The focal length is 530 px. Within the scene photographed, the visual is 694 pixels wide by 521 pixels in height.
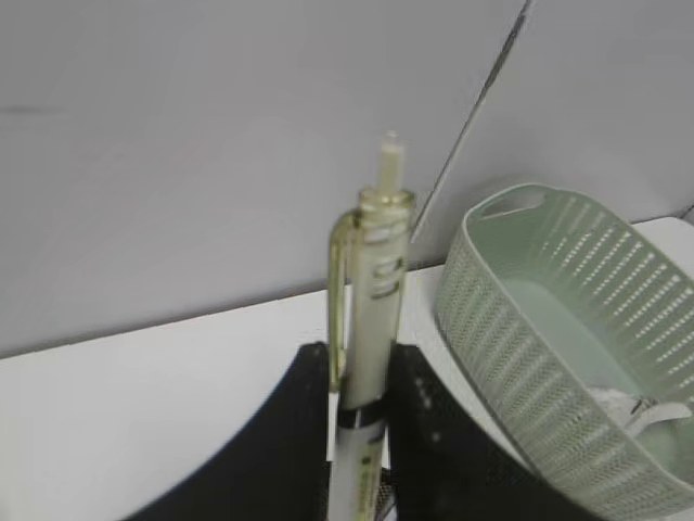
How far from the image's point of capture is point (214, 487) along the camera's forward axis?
0.220ft

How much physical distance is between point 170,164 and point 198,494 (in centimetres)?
21.8

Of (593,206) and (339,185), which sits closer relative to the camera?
(339,185)

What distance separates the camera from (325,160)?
308mm

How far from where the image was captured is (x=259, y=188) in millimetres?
302

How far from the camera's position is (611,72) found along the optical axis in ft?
1.20

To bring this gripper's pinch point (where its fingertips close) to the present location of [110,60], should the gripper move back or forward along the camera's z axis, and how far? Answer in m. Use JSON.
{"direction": "forward", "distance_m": 0.087}

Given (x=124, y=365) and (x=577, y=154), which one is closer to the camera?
(x=124, y=365)

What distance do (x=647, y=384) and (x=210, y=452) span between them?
1.066ft

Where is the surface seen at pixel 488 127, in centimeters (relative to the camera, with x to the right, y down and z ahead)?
(9.2, -7.3, 34.9)

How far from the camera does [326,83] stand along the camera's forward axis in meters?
0.26

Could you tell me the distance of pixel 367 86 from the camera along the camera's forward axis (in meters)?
0.28

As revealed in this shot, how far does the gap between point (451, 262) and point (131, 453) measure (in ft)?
0.75

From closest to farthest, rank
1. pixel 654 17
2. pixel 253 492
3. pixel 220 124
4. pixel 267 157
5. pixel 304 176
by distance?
pixel 253 492 → pixel 220 124 → pixel 267 157 → pixel 304 176 → pixel 654 17

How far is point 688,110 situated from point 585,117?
135 millimetres

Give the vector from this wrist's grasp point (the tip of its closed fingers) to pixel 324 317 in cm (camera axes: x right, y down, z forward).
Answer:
(-1.9, 2.1, 27.0)

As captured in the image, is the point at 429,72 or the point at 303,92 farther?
the point at 429,72

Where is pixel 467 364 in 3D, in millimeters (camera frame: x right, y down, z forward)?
(84, 86, 372)

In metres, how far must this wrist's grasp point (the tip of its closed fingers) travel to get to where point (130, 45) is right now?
0.16

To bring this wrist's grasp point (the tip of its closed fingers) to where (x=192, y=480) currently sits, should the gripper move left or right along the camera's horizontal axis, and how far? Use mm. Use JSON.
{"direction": "left", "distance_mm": 23}

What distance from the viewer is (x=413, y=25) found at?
0.849ft

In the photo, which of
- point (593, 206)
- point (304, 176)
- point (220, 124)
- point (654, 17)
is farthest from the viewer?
point (593, 206)

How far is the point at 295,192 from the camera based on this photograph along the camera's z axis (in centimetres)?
31.9

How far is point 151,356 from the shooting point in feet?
1.09

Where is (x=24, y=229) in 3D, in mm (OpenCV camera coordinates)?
(-151, -5, 252)

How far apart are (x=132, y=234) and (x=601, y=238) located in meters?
0.34

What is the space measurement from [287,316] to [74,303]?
5.41 inches
